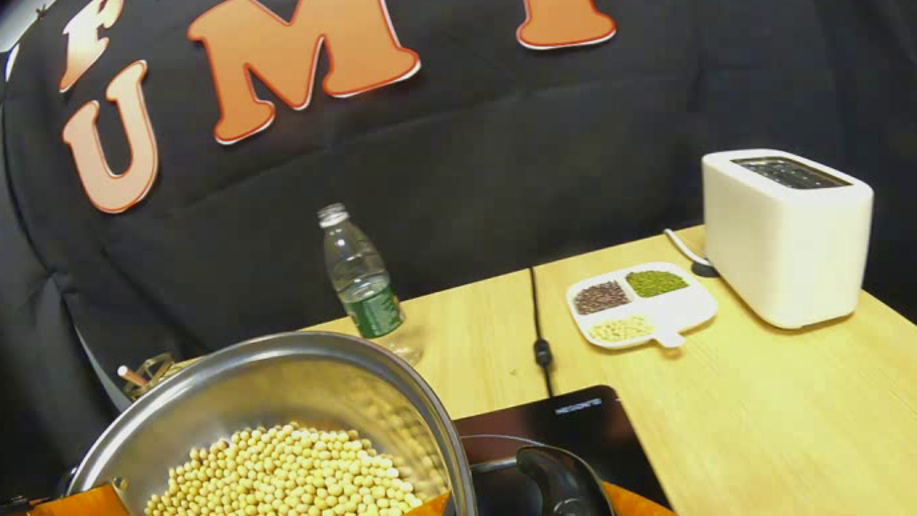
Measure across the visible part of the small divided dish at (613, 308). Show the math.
Real size ≈ 17.3 cm
Opposite edges: (568, 307), (715, 303)
Size in pixels = √((715 - 568)² + (307 - 303)²) = 147 px
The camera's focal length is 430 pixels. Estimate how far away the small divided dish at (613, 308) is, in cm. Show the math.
Depth = focal length · real size / size in pixels = 430 · 17.3 / 147 = 50.6 cm
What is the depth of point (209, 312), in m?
0.72
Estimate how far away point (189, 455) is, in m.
0.19
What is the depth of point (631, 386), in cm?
38.1
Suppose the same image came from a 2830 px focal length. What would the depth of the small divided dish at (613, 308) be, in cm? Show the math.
Depth = focal length · real size / size in pixels = 2830 · 17.3 / 147 = 333.1 cm
